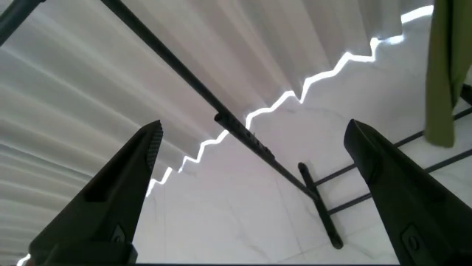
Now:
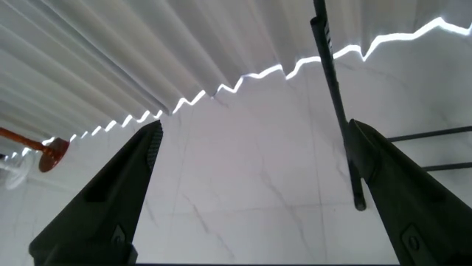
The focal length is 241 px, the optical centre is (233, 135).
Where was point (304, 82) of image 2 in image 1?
[257, 134]
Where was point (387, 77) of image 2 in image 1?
[324, 112]
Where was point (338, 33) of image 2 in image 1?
[271, 85]
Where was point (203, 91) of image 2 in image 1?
[169, 168]
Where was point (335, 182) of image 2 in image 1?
[309, 226]
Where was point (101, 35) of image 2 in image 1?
[56, 148]
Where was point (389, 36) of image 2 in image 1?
[316, 76]
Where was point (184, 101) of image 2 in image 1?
[155, 182]
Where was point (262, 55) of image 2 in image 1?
[212, 121]
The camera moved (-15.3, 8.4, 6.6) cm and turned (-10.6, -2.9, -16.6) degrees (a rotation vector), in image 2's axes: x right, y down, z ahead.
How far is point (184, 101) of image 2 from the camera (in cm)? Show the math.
In image 1: (155, 182)
Lens distortion: small
With the camera's turn undone = (155, 182) rotated by (10.6, 2.9, 16.6) degrees = (165, 115)
Parallax in x = 165 - 184 = -19 px
Pixels from centre = 165 - 233 = -68 px
Depth = (focal length * move right - pixels from centre * move ahead) / parallax = (241 * (-15.3) - (-68) * 6.6) / (-19) = (-3687.3 - (-448.8)) / (-19) = -3238.5 / (-19) = 170.4 cm
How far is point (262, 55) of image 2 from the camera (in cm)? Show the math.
In image 1: (212, 121)
Lens distortion: small
With the camera's turn undone = (212, 121) rotated by (10.6, 2.9, 16.6) degrees = (235, 72)
Parallax in x = 235 - 262 = -27 px
Pixels from centre = 235 - 233 = 2 px
Depth = (focal length * move right - pixels from centre * move ahead) / parallax = (241 * (-15.3) - 2 * 6.6) / (-27) = (-3687.3 - 13.2) / (-27) = -3700.5 / (-27) = 137.1 cm
